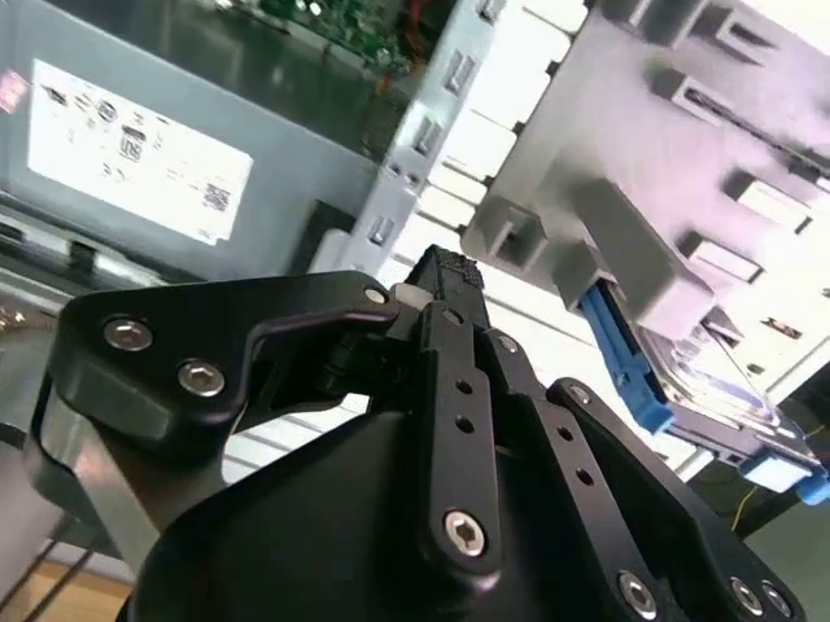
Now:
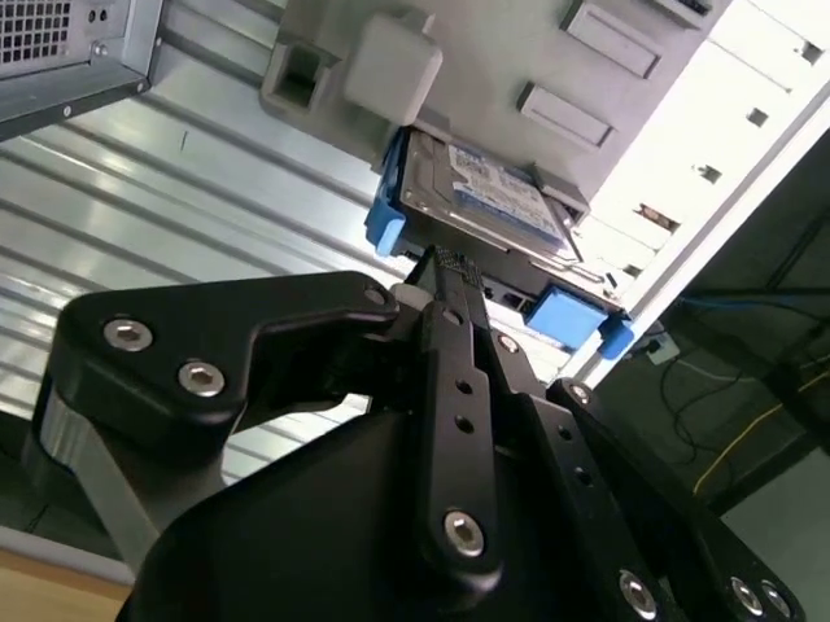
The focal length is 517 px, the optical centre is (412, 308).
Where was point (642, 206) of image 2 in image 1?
[770, 319]
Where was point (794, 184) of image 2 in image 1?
out of view
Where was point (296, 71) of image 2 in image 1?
[510, 233]
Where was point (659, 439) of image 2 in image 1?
hidden
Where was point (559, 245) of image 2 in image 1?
[757, 401]
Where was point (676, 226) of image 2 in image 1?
[799, 335]
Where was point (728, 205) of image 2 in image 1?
out of view
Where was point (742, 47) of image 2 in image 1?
out of view
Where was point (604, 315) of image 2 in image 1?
[808, 472]
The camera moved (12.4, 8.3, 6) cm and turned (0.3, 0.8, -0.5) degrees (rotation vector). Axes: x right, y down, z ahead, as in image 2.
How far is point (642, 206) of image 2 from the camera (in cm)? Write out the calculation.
Same point in image 1: (770, 319)
Lens distortion: small
Without the rotation = (770, 319) rotated by (-0.3, -0.8, 0.5) degrees = (759, 325)
Parallax in y = 325 - 206 = 119 px
Pixels from centre = 325 - 308 = 17 px
Depth = (focal length * move down - pixels from centre * move ahead) / parallax = (517 * 8.3 - 17 * 6) / 119 = (4291.1 - 102) / 119 = 4189.1 / 119 = 35.2 cm
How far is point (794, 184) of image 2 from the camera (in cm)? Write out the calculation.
Same point in image 1: out of view, so can't triangulate
Estimated depth: about 112.0 cm
